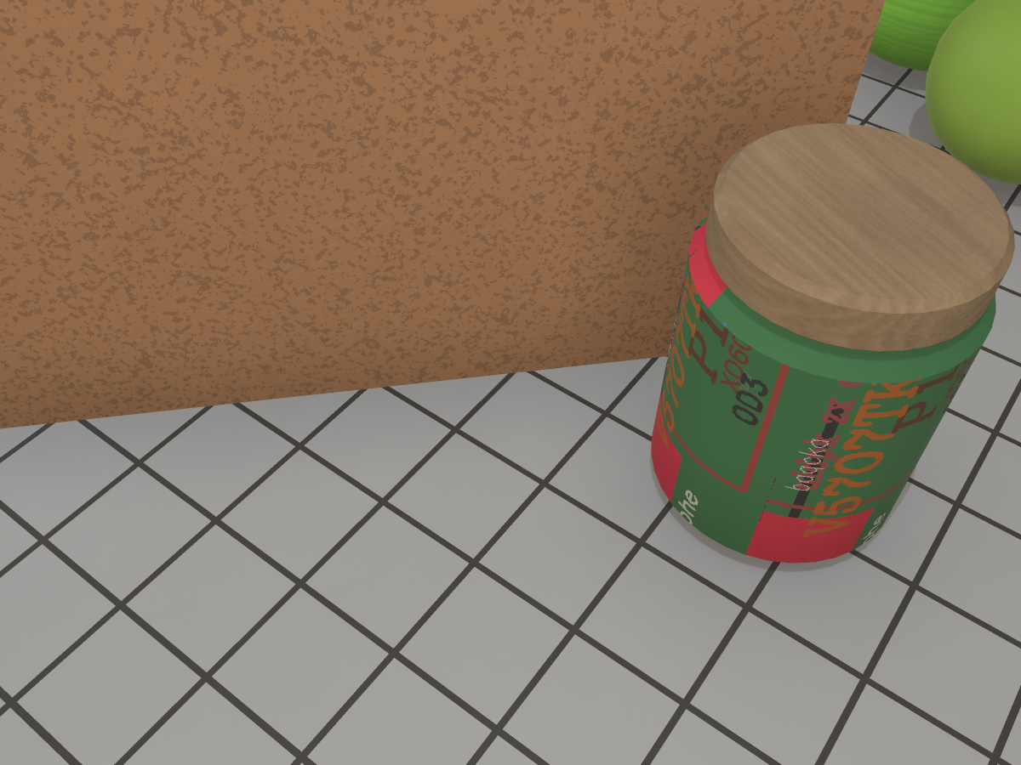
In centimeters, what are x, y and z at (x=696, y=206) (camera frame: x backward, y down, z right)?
(-27.3, -4.9, 5.2)

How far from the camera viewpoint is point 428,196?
0.840 feet

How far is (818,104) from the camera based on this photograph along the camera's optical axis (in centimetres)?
25.3

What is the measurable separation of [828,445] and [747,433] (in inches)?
0.73

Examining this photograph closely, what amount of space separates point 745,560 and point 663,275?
0.086 meters

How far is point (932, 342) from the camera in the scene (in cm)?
20.4

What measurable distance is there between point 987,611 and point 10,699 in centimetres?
25.2

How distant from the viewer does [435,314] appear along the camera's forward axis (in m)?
0.289

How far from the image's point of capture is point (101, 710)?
23.9 centimetres

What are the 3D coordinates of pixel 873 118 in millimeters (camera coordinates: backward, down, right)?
(-411, -111, 153)

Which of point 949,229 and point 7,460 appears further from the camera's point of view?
point 7,460

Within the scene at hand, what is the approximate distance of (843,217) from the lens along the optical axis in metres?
0.212

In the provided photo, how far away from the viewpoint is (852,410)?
21.4 centimetres

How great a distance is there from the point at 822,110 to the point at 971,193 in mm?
52

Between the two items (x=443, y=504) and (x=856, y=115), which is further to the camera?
(x=856, y=115)

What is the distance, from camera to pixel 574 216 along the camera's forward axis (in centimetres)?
26.9

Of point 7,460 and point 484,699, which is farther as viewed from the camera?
point 7,460

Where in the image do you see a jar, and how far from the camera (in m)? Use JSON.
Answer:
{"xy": [823, 335], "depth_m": 0.203}
